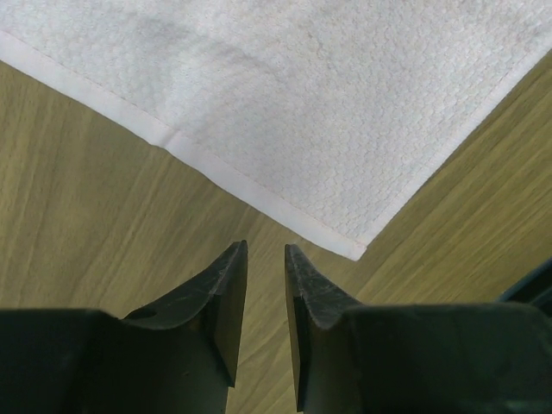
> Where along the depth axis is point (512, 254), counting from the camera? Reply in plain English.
It's about 19.8 cm away.
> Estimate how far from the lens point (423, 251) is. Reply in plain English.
It's 19.7 cm away.
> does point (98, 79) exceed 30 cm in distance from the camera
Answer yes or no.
no
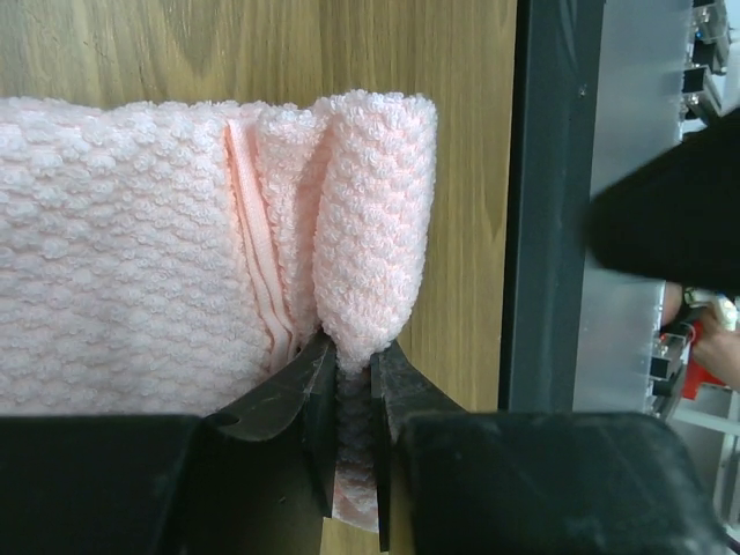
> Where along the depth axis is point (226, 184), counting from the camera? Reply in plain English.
It's about 11.1 cm away.
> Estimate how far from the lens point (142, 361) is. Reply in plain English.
It's 10.4 cm away.
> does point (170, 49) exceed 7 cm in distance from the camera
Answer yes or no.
yes
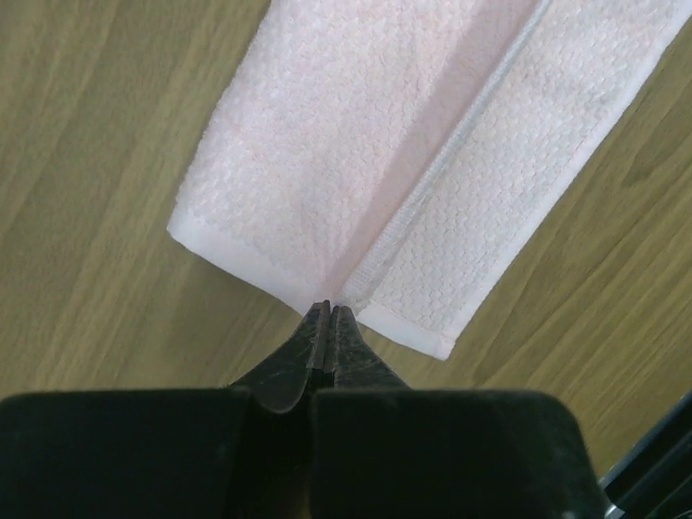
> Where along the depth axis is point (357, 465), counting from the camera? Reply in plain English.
It's about 3.1 cm away.
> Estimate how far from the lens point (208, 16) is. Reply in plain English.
It's 16.0 cm away.
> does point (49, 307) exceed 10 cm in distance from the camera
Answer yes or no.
yes
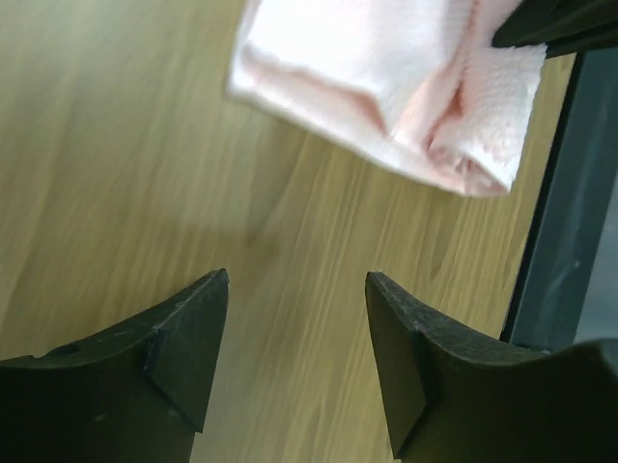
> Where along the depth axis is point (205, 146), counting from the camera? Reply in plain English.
It's about 15.5 cm away.
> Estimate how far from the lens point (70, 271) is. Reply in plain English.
It's 13.4 cm away.
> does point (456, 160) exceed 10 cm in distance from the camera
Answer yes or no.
yes
